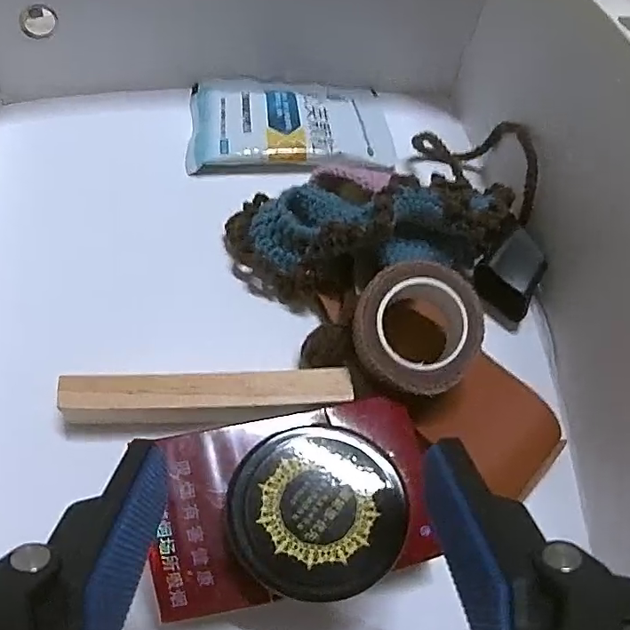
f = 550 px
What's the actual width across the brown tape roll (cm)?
about 4.0 centimeters

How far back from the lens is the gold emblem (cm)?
about 12.2 centimeters

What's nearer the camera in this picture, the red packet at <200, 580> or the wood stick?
the red packet

